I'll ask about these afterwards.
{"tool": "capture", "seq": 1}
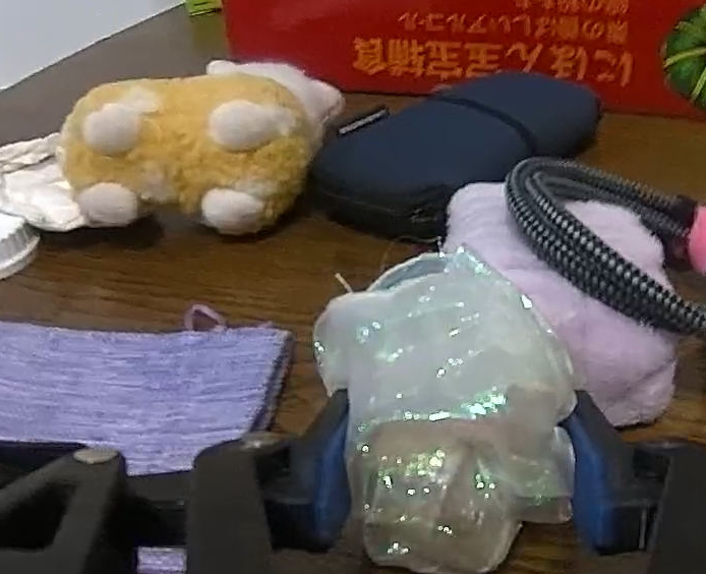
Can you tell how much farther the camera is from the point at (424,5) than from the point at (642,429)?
Roughly 18.9 cm.
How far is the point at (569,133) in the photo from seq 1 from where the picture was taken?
Roughly 31.1 cm.
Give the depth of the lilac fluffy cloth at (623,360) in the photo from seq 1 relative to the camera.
Roughly 17.4 cm.
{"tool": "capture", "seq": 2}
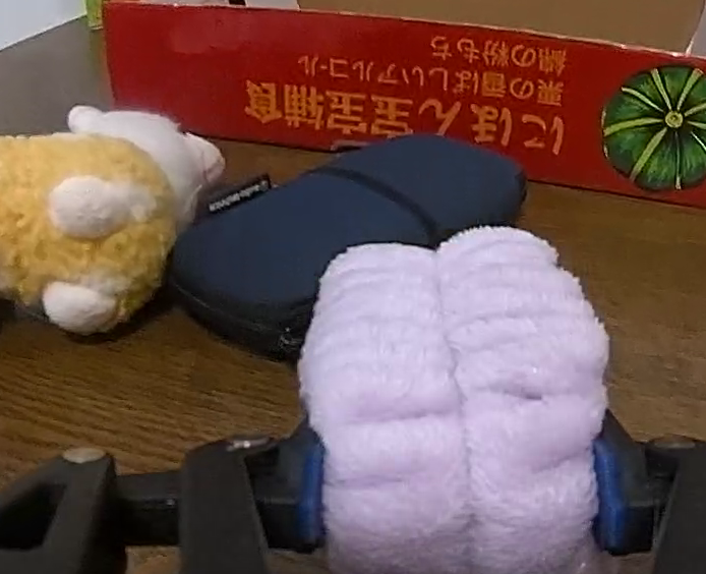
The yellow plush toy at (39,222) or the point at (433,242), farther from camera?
The point at (433,242).
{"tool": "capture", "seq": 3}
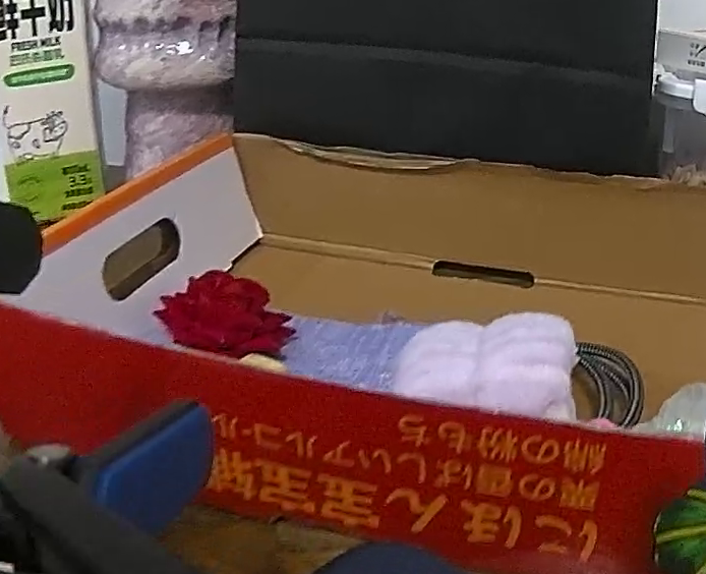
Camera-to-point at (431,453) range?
Roughly 21.5 cm.
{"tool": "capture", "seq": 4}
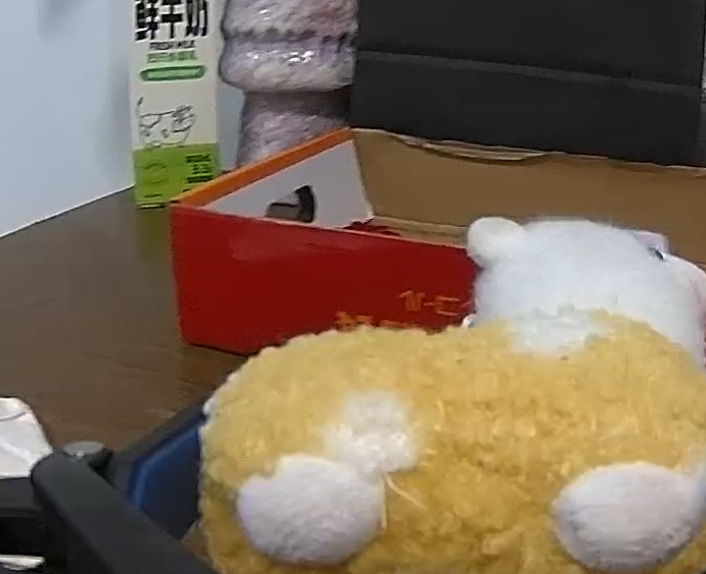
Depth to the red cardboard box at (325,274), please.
Roughly 32.4 cm.
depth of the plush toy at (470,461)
Roughly 9.6 cm.
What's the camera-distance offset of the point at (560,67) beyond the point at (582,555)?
Roughly 39.5 cm.
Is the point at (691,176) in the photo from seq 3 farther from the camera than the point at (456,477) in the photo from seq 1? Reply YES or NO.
YES.
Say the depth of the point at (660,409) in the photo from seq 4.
Roughly 9.8 cm.
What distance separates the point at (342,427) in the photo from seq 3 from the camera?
Roughly 22.1 cm.
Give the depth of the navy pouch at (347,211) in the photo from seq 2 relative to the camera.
Roughly 25.2 cm.
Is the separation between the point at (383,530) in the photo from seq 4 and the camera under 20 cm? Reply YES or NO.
YES.
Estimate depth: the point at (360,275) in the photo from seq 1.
Roughly 26.9 cm.
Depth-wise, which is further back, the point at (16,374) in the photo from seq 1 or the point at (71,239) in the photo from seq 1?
The point at (71,239) in the photo from seq 1.
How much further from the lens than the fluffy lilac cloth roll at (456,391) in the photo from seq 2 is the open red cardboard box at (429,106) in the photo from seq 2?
Roughly 21.7 cm.
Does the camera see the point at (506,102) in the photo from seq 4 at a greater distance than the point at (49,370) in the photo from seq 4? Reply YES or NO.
YES.
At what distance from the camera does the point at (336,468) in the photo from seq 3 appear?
Roughly 23.0 cm.
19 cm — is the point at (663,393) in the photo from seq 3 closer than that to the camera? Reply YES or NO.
NO.
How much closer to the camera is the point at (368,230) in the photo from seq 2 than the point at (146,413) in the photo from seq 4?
6.8 cm.
